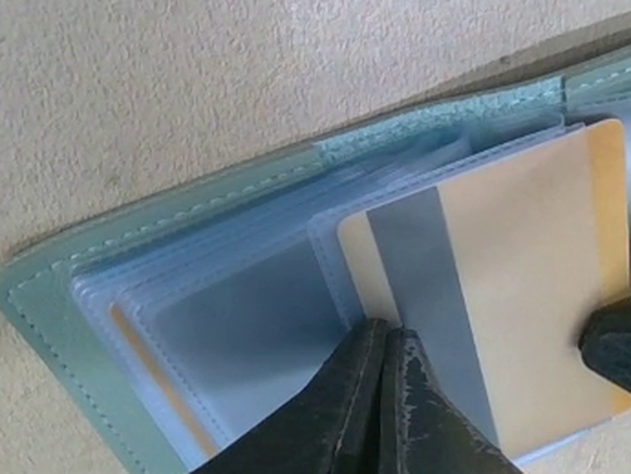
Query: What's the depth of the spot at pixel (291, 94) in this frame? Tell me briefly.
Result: That's 5.1 in.
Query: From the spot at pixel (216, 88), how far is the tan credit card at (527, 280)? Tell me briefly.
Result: About 2.7 in.
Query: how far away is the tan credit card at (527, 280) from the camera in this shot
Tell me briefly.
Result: About 5.9 in from the camera.
